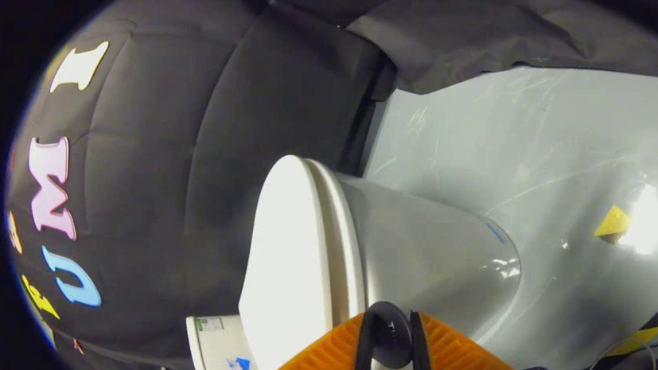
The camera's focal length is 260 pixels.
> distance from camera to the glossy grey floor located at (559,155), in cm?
31.5
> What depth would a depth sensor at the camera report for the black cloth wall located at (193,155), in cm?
63.3
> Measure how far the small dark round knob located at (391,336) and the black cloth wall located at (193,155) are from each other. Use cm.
68.1
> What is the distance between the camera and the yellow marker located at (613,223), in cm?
20.4
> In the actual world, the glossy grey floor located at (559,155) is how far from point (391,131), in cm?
51.8
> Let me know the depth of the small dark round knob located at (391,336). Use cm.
11.3
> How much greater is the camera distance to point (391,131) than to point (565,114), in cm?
46.9
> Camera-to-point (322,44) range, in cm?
70.2
